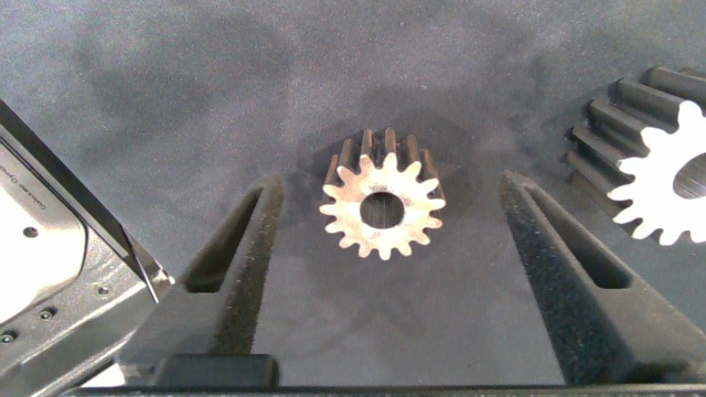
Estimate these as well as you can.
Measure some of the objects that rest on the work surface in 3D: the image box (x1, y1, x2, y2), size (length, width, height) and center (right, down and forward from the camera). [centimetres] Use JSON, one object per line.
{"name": "metal gear", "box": [320, 128, 446, 260], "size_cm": [4.0, 3.8, 2.7], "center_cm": [1.0, -0.4, 12.6]}

